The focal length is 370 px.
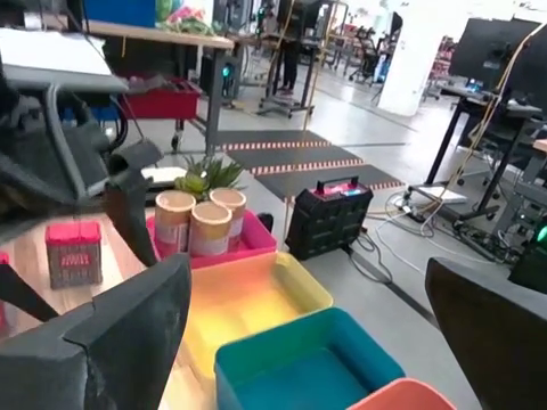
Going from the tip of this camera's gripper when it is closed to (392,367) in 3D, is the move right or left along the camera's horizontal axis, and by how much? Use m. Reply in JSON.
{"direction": "right", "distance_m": 0.128}

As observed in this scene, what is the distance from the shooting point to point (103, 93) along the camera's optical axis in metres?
1.063

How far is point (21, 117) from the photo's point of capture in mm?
244

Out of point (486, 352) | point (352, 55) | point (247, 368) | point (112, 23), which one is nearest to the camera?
point (486, 352)

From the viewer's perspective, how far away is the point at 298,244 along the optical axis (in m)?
2.527

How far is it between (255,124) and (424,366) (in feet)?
12.720

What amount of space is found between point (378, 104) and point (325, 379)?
20.181ft

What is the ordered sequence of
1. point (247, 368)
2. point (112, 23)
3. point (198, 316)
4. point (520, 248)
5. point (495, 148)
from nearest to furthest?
1. point (247, 368)
2. point (198, 316)
3. point (112, 23)
4. point (520, 248)
5. point (495, 148)

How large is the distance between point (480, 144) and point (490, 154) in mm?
141

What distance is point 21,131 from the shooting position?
9.23 inches

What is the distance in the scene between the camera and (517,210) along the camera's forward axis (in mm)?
3114

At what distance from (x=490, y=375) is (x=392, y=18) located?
6.556 meters

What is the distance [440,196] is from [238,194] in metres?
3.431

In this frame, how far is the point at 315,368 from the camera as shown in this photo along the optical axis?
1.569ft

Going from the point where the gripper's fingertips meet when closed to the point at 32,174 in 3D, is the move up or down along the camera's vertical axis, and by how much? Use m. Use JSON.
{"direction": "up", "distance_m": 0.038}

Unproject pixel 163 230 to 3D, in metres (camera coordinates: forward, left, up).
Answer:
(0.562, 0.167, -0.039)

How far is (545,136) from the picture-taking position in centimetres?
308.7

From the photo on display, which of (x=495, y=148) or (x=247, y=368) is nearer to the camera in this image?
(x=247, y=368)

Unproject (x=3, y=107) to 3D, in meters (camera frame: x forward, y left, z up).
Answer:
(0.240, 0.175, 0.063)

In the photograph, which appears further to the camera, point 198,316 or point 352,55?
point 352,55

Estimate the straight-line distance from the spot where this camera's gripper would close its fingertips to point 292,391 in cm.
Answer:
39.2

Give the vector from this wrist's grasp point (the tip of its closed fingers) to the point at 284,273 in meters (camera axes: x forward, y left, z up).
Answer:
(0.483, -0.006, -0.091)

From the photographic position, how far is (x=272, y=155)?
13.411 feet

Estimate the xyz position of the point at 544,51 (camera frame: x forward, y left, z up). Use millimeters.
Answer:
(2904, -2161, 1224)

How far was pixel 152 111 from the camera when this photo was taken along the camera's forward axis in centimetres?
322.5

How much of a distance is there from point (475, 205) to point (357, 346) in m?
3.663

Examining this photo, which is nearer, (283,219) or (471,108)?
(283,219)
